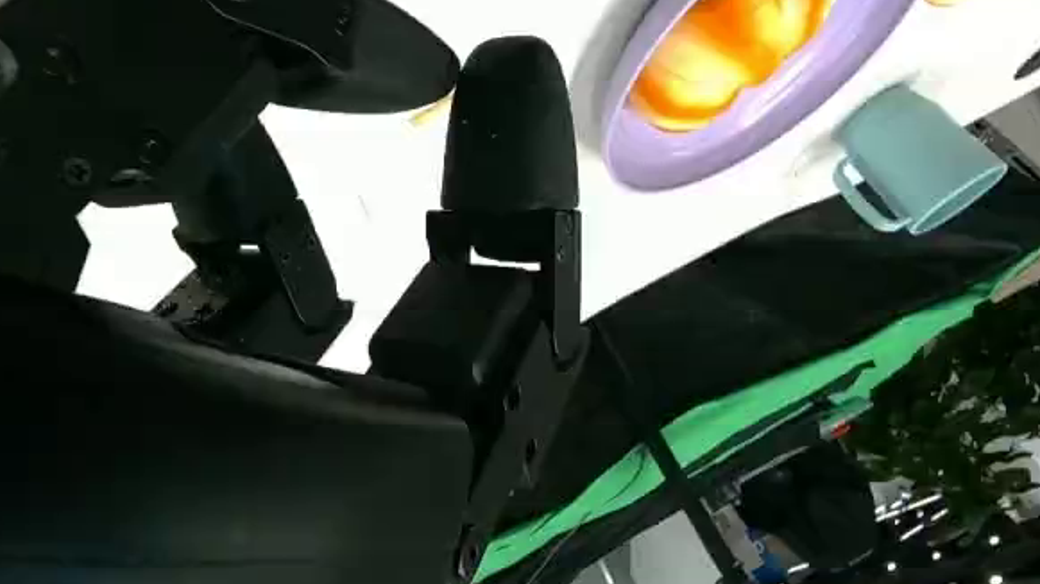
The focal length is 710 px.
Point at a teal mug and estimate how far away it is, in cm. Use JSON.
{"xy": [917, 165], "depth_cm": 50.5}
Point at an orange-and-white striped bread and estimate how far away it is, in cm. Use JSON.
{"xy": [736, 27], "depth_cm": 30.3}
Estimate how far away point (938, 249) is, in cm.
93.7
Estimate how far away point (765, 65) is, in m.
0.32
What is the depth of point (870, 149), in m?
0.53
